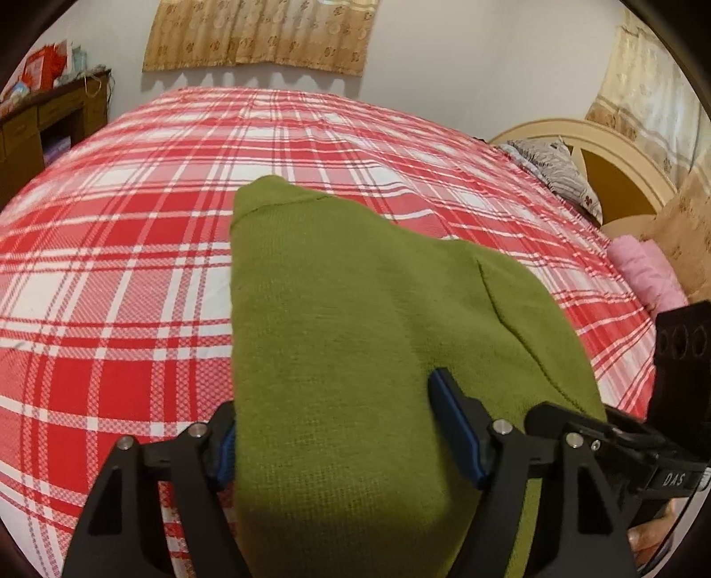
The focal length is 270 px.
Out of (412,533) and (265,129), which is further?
(265,129)

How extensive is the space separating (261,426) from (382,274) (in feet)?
0.30

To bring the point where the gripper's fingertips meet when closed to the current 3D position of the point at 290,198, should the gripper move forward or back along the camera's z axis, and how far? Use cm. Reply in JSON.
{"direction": "forward", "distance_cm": 3.2}

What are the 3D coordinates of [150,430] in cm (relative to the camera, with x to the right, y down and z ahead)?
(-9.4, 5.9, 9.4)

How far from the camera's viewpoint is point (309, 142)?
1.191 ft

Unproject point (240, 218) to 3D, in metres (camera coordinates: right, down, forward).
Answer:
(-0.065, -0.053, 0.151)

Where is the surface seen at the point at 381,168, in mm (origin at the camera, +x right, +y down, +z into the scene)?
(47, -192, 345)

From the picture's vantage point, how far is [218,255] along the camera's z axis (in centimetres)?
17.5

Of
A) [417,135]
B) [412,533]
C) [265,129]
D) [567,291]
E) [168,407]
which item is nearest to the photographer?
[412,533]

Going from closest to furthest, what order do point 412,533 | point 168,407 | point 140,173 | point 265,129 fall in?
1. point 412,533
2. point 168,407
3. point 140,173
4. point 265,129

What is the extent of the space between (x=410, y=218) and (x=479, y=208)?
0.574 ft

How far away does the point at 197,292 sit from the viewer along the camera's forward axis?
0.15m

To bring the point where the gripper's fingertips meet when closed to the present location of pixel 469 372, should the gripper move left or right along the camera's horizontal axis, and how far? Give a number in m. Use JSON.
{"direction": "right", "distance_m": 0.058}

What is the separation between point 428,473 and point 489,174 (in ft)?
2.34

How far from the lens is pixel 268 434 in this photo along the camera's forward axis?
0.08 metres

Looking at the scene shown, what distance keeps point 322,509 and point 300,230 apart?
12.7 cm

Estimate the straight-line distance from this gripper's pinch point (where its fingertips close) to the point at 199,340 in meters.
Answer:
0.08

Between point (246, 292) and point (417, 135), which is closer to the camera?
point (246, 292)

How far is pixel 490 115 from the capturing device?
59.21 inches

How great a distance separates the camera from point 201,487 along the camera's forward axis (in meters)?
0.05

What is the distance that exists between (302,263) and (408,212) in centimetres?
19.2

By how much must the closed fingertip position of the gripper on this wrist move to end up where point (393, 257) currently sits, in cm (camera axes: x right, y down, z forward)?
(2.6, -6.2, 2.0)

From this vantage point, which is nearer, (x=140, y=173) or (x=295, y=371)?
(x=295, y=371)

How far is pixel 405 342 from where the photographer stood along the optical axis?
11.6cm

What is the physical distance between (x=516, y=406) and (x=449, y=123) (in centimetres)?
243.4

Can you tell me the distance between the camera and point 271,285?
4.45 inches

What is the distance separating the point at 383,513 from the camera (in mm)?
67
